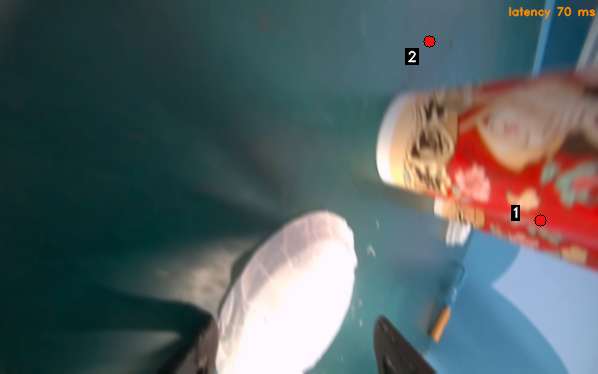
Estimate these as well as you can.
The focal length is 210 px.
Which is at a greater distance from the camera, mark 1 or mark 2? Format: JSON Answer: {"estimate": "mark 2"}
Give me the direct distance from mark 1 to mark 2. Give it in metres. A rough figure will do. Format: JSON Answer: {"estimate_m": 0.12}
